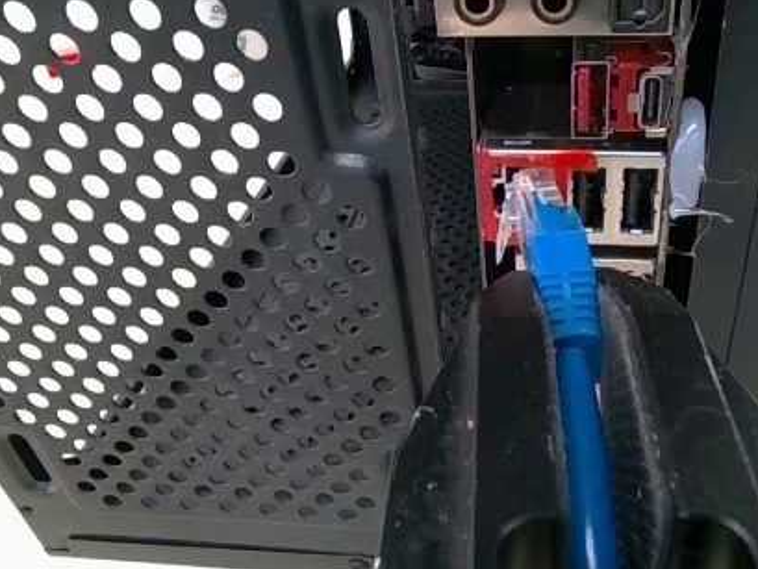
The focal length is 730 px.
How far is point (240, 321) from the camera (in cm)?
15.1
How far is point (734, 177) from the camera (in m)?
0.123
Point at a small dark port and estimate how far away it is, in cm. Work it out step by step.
Pixel: (638, 210)
Opposite edges: (637, 233), (641, 170)
Apparent size = sqrt((641 - 637)^2 + (233 - 170)^2) = 63 px
Physical size: about 1.2 cm
Distance from the camera = focal length * physical size / apparent size = 730 * 1.2 / 63 = 13.9 cm
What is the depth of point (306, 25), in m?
0.114
